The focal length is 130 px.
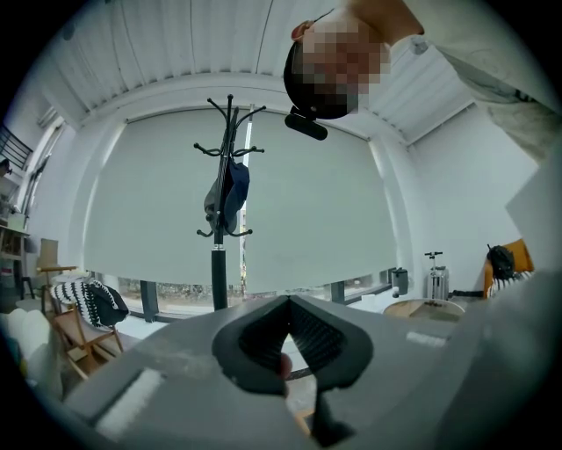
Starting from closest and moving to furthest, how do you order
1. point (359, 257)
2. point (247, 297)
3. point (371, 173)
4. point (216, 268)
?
1. point (216, 268)
2. point (247, 297)
3. point (359, 257)
4. point (371, 173)

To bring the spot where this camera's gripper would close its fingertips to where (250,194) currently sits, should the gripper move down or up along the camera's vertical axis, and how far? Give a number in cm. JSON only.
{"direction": "up", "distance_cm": 32.0}

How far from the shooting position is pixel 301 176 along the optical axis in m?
1.161

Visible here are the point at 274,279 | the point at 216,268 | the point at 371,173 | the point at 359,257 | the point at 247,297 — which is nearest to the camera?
the point at 216,268

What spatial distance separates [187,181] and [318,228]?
1.162 meters

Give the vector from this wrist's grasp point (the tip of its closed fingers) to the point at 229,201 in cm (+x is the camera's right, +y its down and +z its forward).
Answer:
(-18.5, -14.0, 30.1)

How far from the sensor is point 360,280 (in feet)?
4.861

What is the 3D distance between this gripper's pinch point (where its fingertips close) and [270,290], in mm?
910

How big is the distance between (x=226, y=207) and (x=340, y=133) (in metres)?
1.869

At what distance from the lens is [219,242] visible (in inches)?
16.90

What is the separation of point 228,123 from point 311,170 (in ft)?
3.010

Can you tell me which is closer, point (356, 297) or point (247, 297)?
point (247, 297)

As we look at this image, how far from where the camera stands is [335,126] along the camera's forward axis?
56.41 inches

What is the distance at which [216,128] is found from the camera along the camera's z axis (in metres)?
1.052

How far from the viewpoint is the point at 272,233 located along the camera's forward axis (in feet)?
3.275

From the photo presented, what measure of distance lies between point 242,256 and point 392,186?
6.187 ft

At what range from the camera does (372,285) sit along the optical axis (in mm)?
1517

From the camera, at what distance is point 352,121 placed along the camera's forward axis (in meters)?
1.386

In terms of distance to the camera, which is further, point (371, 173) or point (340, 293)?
point (371, 173)

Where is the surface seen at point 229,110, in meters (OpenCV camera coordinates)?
(-0.209, -0.457, 0.389)

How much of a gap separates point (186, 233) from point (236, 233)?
1.242 ft

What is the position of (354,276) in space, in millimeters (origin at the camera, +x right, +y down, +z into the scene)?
(659, 451, 1110)

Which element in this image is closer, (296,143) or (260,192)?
(260,192)

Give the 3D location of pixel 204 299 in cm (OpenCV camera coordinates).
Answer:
(-67.5, 60.4, 94.3)

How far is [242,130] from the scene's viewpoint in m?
1.116

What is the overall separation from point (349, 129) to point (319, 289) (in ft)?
6.825

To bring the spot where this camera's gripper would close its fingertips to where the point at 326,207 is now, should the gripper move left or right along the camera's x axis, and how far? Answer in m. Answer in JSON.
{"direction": "right", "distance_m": 0.378}
